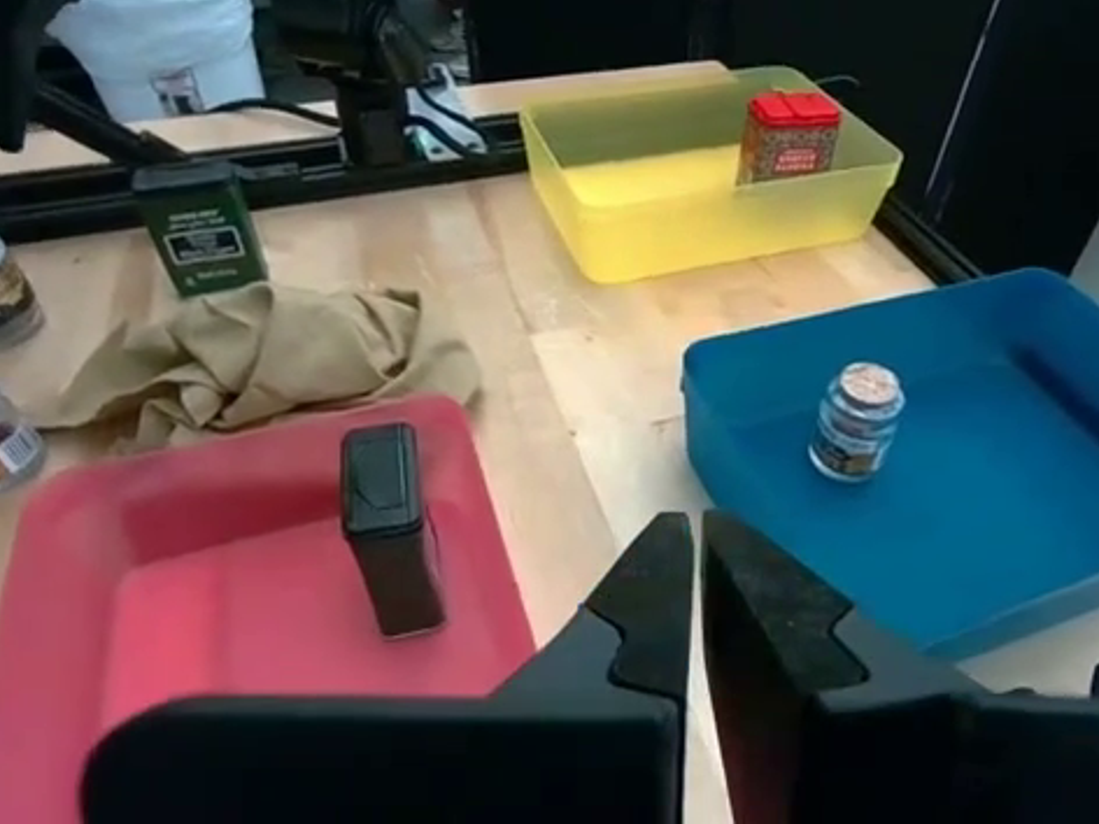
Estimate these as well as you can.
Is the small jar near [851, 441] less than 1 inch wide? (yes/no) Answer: No
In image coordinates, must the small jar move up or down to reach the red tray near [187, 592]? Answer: down
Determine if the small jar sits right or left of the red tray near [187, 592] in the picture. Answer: right
